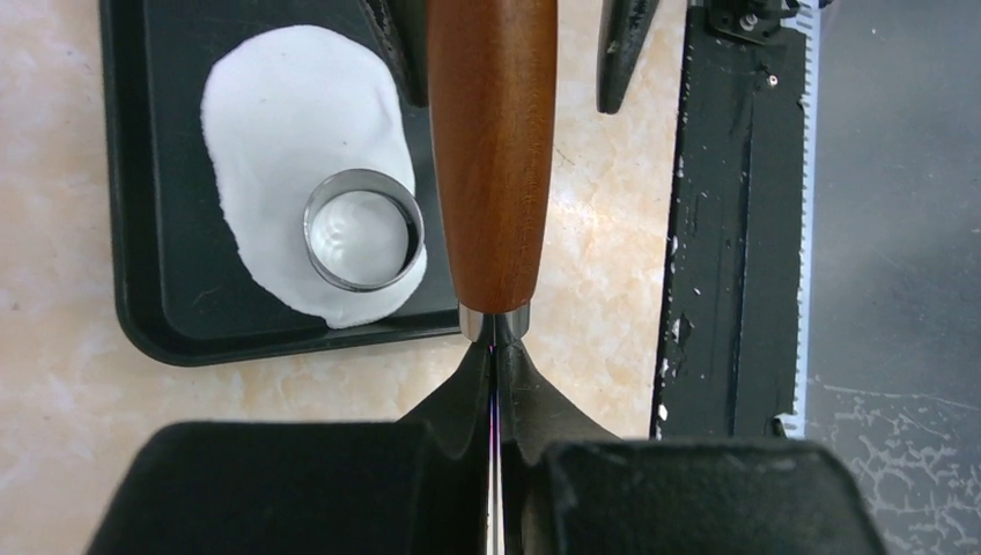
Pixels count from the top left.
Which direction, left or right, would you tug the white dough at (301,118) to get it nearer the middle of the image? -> right
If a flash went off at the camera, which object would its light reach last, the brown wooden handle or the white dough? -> the white dough
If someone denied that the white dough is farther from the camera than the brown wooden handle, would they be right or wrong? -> wrong
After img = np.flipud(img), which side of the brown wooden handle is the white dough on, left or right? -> left
